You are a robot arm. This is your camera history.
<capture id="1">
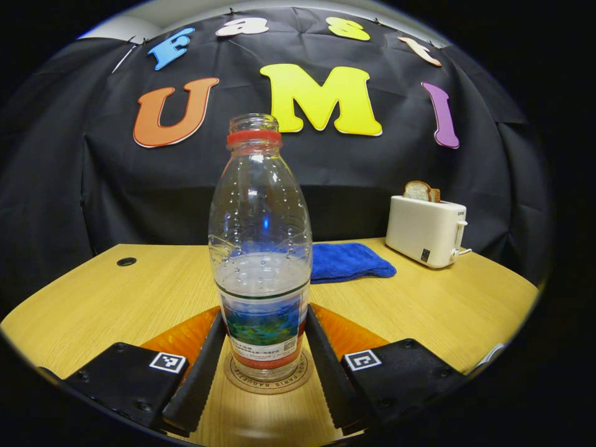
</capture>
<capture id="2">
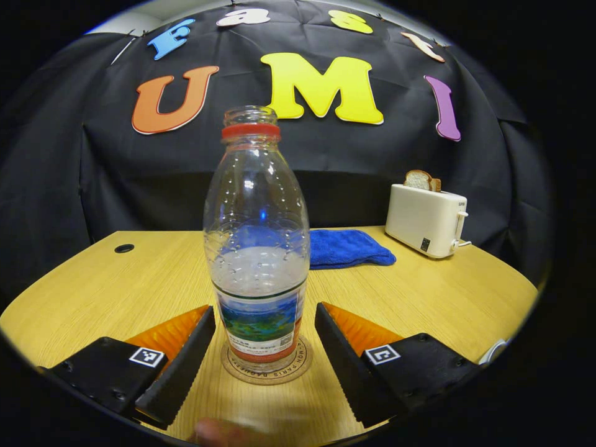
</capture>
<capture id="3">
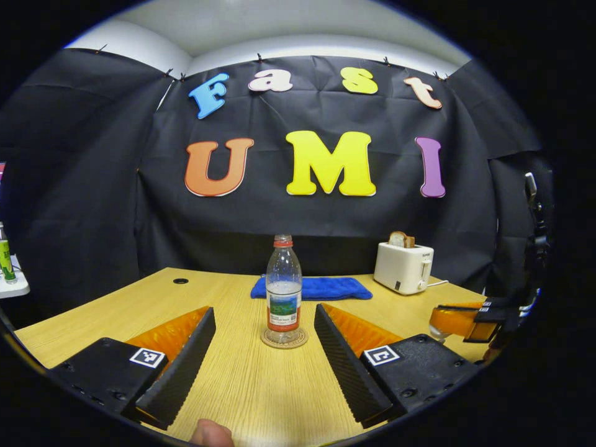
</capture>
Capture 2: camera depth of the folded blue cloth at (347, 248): 37 cm
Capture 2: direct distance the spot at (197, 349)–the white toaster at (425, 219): 44 cm
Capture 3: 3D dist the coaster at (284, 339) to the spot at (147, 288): 43 cm
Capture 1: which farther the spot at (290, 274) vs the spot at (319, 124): The spot at (319, 124)
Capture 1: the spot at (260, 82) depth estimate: 42 cm
